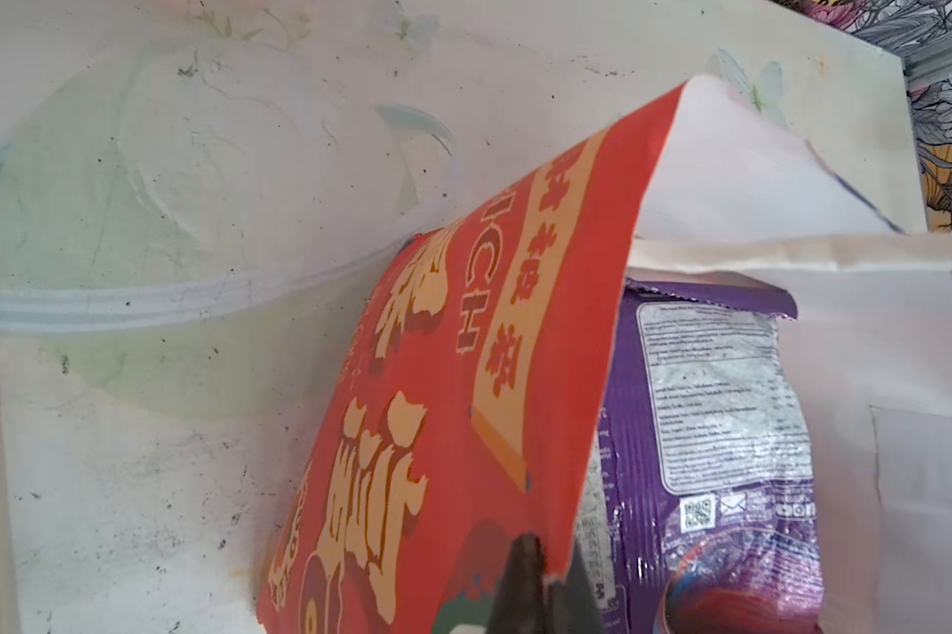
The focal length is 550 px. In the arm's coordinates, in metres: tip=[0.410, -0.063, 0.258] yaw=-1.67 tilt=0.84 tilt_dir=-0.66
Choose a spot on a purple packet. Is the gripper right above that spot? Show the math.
Purple packet: at (699, 502)
Where the gripper would land: (310, 447)
Offset right in the picture ≈ 0.094 m
Offset up in the picture ≈ -0.007 m
Picture right, in the arm's axes = (cos(yaw), sin(yaw)) = (cos(-1.67), sin(-1.67)) = (-0.099, -0.995)
Picture up, in the arm's axes = (-sin(yaw), cos(yaw)) = (0.995, -0.099)
Move = offset right * picture right + offset up * picture up = 0.094 * (-0.099, -0.995) + (-0.007) * (0.995, -0.099) = (-0.016, -0.093) m
Goal = tip + move = (0.410, -0.063) + (-0.016, -0.093) = (0.394, -0.156) m
Distance to move = sqrt((-0.016)^2 + (-0.093)^2) = 0.094 m
Lined up (within 0.02 m)? 0.094 >= 0.02, so no
